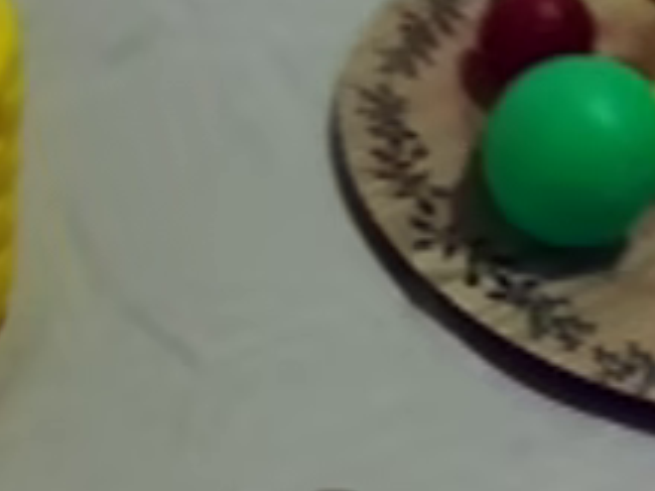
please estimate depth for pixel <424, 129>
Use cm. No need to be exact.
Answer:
45 centimeters
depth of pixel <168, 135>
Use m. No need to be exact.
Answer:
0.47 meters
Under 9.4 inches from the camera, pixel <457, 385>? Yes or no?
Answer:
No
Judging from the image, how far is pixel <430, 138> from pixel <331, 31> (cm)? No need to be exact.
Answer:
10 centimeters
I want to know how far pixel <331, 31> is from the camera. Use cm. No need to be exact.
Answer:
52 centimeters
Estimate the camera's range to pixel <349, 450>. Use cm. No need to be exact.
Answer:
35 centimeters
